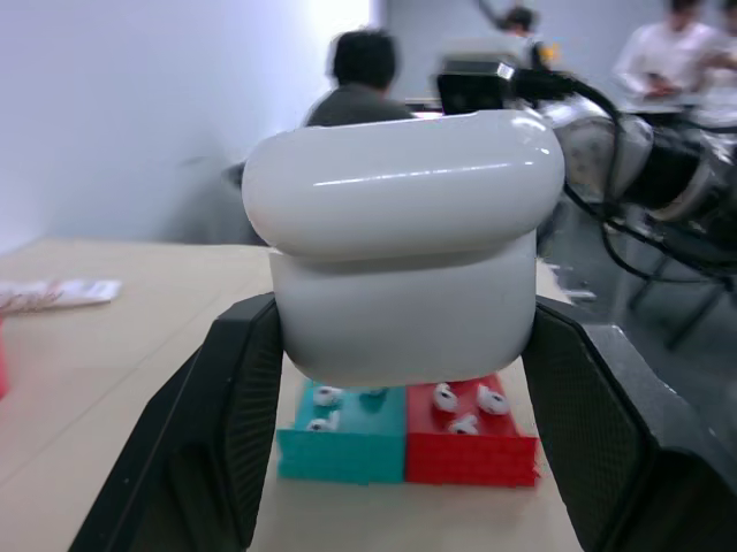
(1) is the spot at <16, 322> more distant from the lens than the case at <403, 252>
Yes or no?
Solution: Yes
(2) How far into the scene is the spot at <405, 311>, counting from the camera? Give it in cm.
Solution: Roughly 8.3 centimetres.
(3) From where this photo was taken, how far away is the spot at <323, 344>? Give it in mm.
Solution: 86 millimetres from the camera.
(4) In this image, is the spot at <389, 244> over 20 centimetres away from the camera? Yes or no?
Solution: No
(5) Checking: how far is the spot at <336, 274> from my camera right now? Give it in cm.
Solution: I'd say 8.2 centimetres.
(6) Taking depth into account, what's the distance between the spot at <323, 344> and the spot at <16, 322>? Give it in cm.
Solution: Around 54.8 centimetres.
